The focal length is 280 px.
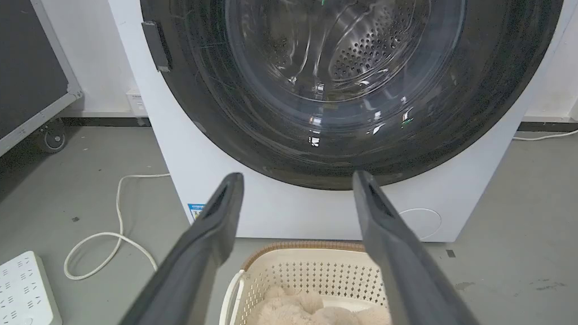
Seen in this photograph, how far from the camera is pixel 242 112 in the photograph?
16.56 inches

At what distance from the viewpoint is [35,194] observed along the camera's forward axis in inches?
34.19

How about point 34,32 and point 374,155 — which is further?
point 34,32

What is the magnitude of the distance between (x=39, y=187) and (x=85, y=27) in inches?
21.50

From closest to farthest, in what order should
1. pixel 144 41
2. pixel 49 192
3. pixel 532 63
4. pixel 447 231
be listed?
pixel 532 63
pixel 144 41
pixel 447 231
pixel 49 192

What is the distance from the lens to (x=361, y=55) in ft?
1.356

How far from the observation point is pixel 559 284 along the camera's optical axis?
53.8cm

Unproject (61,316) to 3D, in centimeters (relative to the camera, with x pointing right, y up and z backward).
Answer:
(-46.4, -31.3, -55.9)

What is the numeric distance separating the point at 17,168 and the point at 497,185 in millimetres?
1595

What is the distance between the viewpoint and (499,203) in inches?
28.67

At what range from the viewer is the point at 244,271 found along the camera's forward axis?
446 mm

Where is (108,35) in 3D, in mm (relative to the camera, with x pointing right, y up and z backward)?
(-609, 428, -943)

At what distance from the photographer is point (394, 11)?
0.370m

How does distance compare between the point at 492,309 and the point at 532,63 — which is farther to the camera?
the point at 492,309

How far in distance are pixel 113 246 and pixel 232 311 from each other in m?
0.436

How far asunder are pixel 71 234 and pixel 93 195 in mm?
148

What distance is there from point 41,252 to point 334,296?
72.2 cm

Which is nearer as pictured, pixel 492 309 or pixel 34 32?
pixel 492 309

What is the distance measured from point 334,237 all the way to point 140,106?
2.905 feet

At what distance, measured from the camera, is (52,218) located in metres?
0.782

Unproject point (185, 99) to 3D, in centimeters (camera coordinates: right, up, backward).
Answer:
(-14.7, 9.0, -40.0)

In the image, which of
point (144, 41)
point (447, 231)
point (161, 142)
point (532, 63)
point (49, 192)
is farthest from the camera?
point (49, 192)

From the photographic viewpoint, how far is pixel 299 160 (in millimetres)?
447
